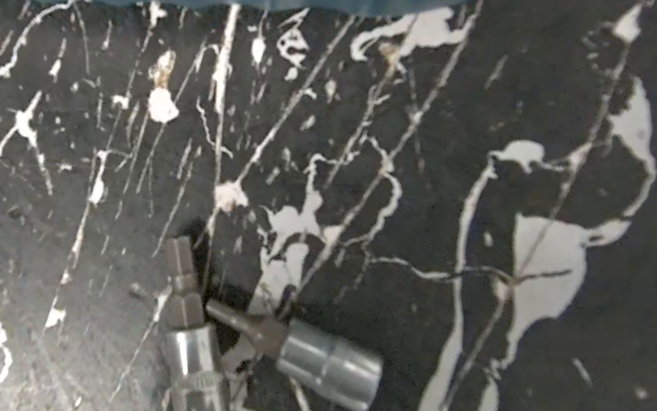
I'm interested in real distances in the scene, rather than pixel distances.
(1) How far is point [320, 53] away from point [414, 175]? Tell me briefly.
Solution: 3.0 cm
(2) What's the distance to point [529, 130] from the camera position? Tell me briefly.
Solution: 12.0 cm from the camera.
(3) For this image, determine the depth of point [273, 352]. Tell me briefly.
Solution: Maybe 11.0 cm.
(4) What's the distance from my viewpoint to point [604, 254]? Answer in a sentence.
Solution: It's about 12.1 cm away.
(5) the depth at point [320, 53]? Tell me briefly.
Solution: 11.7 cm from the camera.
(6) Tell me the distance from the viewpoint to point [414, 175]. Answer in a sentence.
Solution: Point [414, 175] sits about 11.9 cm away.
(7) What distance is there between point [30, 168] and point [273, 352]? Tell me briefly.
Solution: About 6.4 cm apart.
